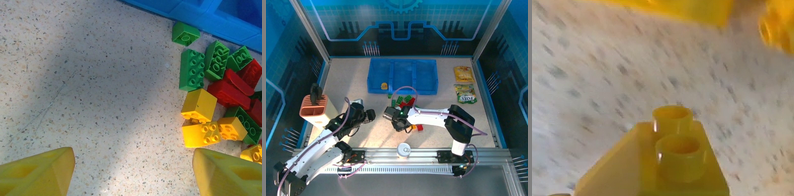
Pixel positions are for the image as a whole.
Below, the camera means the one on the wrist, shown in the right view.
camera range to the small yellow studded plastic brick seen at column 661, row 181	71 mm.
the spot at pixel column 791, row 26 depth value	99 mm.
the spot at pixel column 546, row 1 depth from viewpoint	116 mm.
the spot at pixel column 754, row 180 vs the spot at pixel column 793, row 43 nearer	The spot at pixel column 793, row 43.
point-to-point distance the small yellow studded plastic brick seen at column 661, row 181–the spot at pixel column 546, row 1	72 mm.
